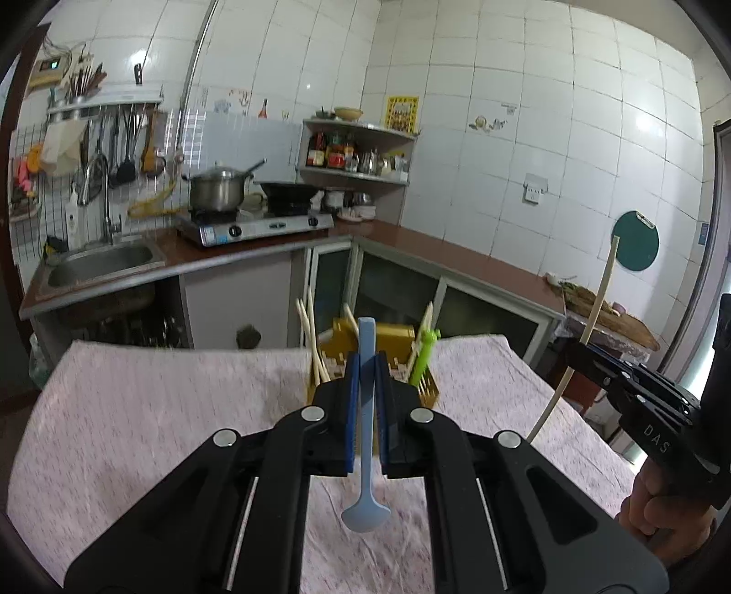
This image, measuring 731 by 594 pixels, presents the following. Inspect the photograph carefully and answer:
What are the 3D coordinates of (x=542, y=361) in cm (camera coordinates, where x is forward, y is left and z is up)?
(139.2, -104.7, -40.8)

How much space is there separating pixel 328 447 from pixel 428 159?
191.1cm

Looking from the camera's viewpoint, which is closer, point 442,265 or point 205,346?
point 205,346

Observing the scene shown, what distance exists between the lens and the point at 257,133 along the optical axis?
4.437 feet

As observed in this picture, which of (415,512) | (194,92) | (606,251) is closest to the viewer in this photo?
(415,512)

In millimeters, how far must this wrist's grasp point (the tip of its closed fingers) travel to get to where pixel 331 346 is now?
227

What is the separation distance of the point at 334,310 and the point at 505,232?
1.131 meters

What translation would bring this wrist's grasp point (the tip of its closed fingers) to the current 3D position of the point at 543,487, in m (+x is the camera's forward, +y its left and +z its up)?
(-0.084, -0.044, -0.013)

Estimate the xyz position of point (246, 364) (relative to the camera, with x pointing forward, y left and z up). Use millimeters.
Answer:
(459, 211, -128)

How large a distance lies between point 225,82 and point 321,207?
1.079m

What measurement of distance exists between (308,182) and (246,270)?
37.74 inches

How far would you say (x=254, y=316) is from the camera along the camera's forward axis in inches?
47.70

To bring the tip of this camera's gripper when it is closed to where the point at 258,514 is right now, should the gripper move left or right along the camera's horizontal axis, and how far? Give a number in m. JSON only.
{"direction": "left", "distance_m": 0.021}

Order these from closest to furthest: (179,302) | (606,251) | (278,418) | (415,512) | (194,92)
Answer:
1. (415,512)
2. (278,418)
3. (179,302)
4. (194,92)
5. (606,251)

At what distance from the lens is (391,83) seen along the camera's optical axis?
1661 millimetres

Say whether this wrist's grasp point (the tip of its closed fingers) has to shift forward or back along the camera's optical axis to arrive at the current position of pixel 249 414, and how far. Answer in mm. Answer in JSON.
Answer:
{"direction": "forward", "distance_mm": 233}

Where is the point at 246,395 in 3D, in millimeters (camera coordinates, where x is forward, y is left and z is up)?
(395, 186, -162)

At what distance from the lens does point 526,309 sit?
40.21 inches

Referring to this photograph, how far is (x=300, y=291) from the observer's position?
134.1 cm

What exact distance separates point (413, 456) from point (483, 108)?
1905 millimetres

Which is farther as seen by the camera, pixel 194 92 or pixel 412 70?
pixel 412 70

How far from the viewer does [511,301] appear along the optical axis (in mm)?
1056

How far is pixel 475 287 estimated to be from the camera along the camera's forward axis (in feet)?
3.745

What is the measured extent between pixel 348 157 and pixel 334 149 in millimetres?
109

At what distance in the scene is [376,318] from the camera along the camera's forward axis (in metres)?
1.584

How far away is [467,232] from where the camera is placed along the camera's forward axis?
167.5cm
